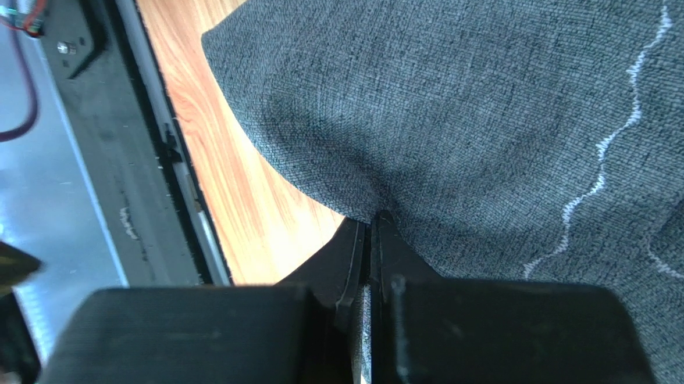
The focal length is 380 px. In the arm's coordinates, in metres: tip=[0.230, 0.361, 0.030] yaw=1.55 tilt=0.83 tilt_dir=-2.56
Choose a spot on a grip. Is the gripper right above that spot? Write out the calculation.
Grip: pixel (374, 228)
Spot straight below the gripper: (377, 210)
Offset right in the picture ≈ 0.019 m
Offset up in the picture ≈ 0.006 m (measured in the arm's xy plane; from this camera angle, the point appears below the landing spot)
Picture right, in the arm's axes = (cos(yaw), sin(yaw)) = (cos(1.55), sin(1.55)) = (0.021, 1.000)
Picture up, in the arm's axes = (-sin(yaw), cos(yaw)) = (-1.000, 0.021)
Move = offset right × picture right + offset up × picture up = 0.019 × (0.021, 1.000) + 0.006 × (-1.000, 0.021) = (-0.006, 0.019) m
Goal = tip + move = (0.230, 0.361) + (-0.006, 0.019) = (0.224, 0.380) m
Distance to move = √((-0.006)² + 0.019²) = 0.01992 m
Lined up (within 0.02 m)? 0.01992 < 0.02, so yes
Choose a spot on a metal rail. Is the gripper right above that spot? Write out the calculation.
Metal rail: pixel (131, 140)
Spot straight below the gripper: (377, 210)
Offset right in the picture ≈ -0.221 m
Offset up in the picture ≈ 0.013 m
Picture right, in the arm's axes = (cos(yaw), sin(yaw)) = (cos(1.55), sin(1.55)) = (0.021, 1.000)
Picture up, in the arm's axes = (-sin(yaw), cos(yaw)) = (-1.000, 0.021)
Move = offset right × picture right + offset up × picture up = -0.221 × (0.021, 1.000) + 0.013 × (-1.000, 0.021) = (-0.018, -0.221) m
Goal = tip + move = (0.230, 0.361) + (-0.018, -0.221) = (0.212, 0.140) m
Distance to move = √((-0.018)² + (-0.221)²) = 0.222 m
Lined up (within 0.02 m)? 0.222 ≥ 0.02, so no
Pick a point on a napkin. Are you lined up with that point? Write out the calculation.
Napkin: pixel (490, 97)
Spot straight below the gripper: (377, 210)
Offset right in the picture ≈ 0.046 m
Offset up in the picture ≈ 0.047 m
Picture right, in the arm's axes = (cos(yaw), sin(yaw)) = (cos(1.55), sin(1.55)) = (0.021, 1.000)
Picture up, in the arm's axes = (-sin(yaw), cos(yaw)) = (-1.000, 0.021)
Move = offset right × picture right + offset up × picture up = 0.046 × (0.021, 1.000) + 0.047 × (-1.000, 0.021) = (-0.046, 0.047) m
Goal = tip + move = (0.230, 0.361) + (-0.046, 0.047) = (0.184, 0.408) m
Distance to move = √((-0.046)² + 0.047²) = 0.066 m
Lined up (within 0.02 m)? 0.066 ≥ 0.02, so no
